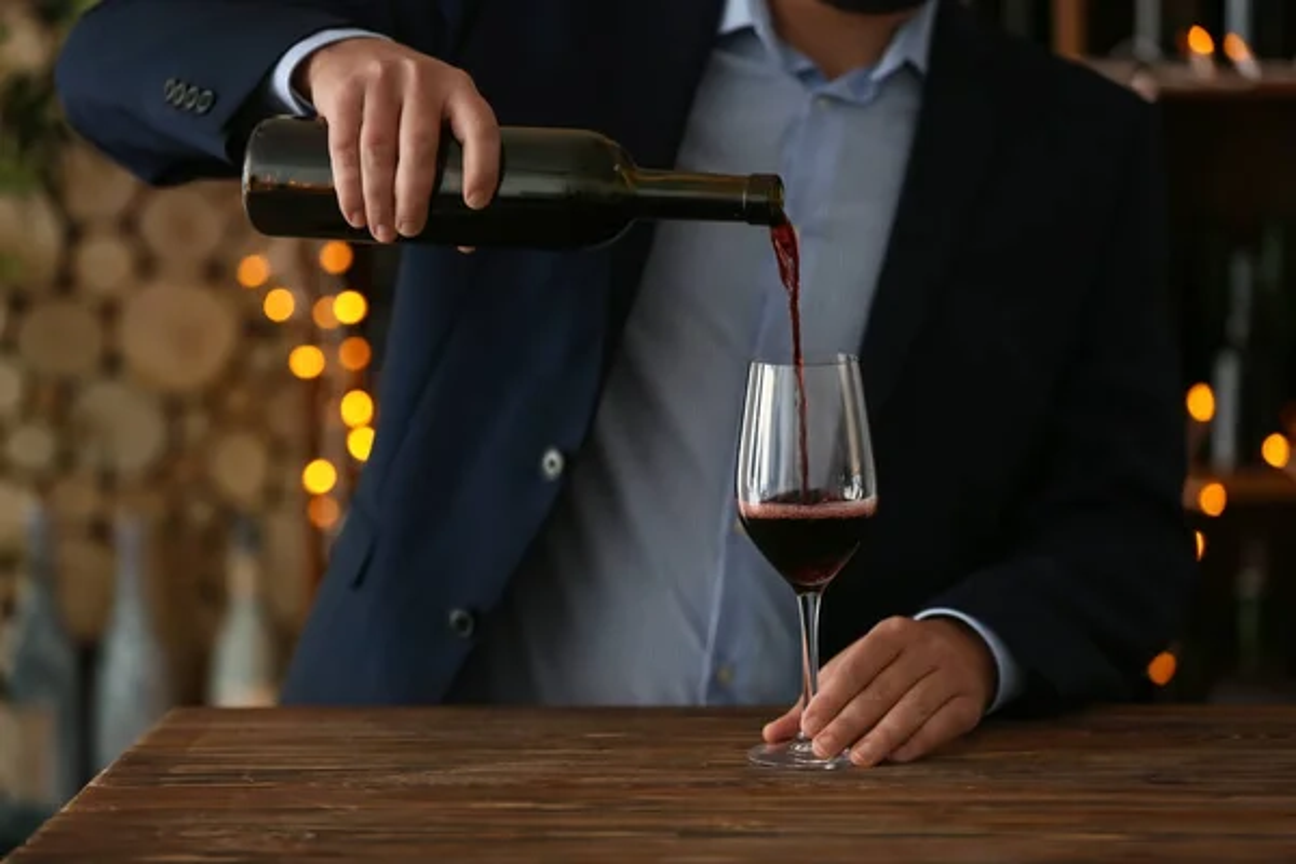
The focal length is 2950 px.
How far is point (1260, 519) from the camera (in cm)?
310.8
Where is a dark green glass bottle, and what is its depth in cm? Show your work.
Position in the image: (523, 195)
Endpoints: (243, 182), (783, 199)
Apparent size = sqrt((783 - 243)^2 + (199 - 182)^2) = 540 px
True size: about 29.3 cm
Distance = focal length * true size / apparent size = 2950 * 29.3 / 540 = 160.1 cm
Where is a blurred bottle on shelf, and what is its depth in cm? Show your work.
Position in the image: (130, 653)
Endpoints: (115, 759), (137, 517)
Apparent size = sqrt((137 - 115)^2 + (759 - 517)^2) = 243 px
True size: about 26.8 cm
Distance = focal length * true size / apparent size = 2950 * 26.8 / 243 = 325.3 cm
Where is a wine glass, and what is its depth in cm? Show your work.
Position in the image: (806, 497)
Endpoints: (802, 765), (806, 363)
Apparent size = sqrt((806 - 802)^2 + (765 - 363)^2) = 402 px
True size: about 21.6 cm
Distance = focal length * true size / apparent size = 2950 * 21.6 / 402 = 158.5 cm
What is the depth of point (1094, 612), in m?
1.83
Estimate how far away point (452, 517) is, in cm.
189.4
